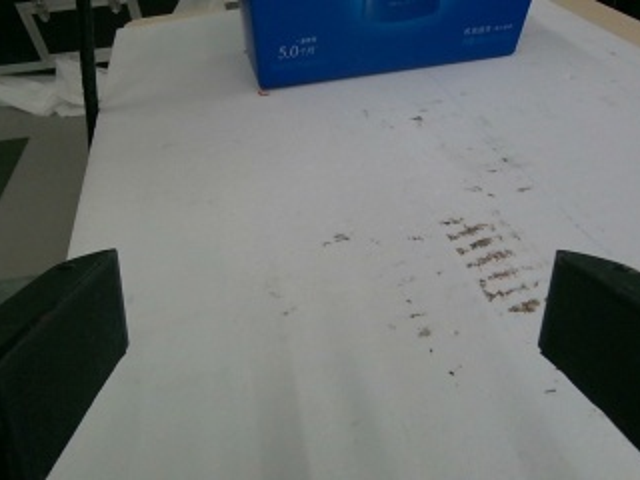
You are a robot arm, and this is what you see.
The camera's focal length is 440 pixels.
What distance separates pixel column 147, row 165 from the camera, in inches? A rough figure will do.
12

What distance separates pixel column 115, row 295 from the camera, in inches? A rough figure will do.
3

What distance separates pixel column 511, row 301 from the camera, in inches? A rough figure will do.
9

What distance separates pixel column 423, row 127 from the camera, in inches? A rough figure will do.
13

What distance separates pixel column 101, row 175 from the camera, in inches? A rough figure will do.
12

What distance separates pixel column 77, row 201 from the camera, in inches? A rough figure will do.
50

